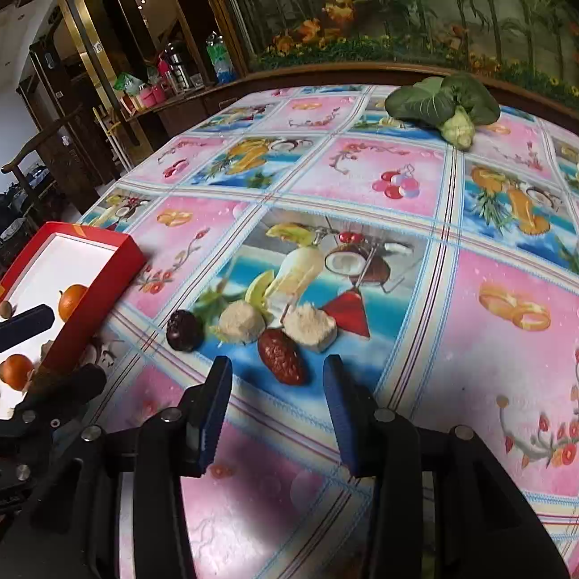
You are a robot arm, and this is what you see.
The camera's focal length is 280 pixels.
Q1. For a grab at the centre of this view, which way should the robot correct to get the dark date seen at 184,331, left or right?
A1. left

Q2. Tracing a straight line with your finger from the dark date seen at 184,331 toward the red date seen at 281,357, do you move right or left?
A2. right

